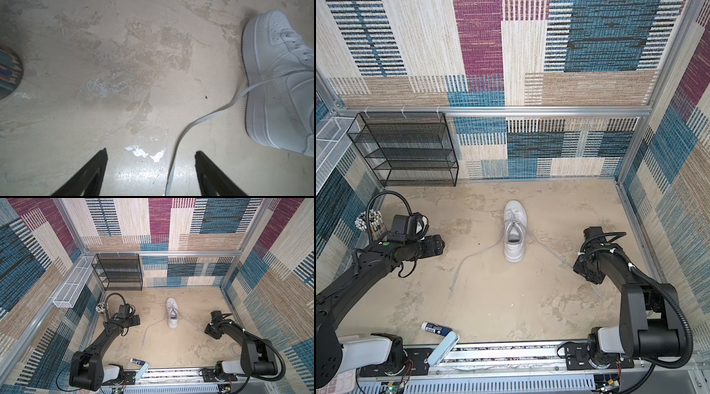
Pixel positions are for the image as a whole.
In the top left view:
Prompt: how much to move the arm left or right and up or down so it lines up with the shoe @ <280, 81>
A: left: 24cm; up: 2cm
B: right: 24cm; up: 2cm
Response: B

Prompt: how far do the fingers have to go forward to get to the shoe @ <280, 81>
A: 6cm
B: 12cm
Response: B

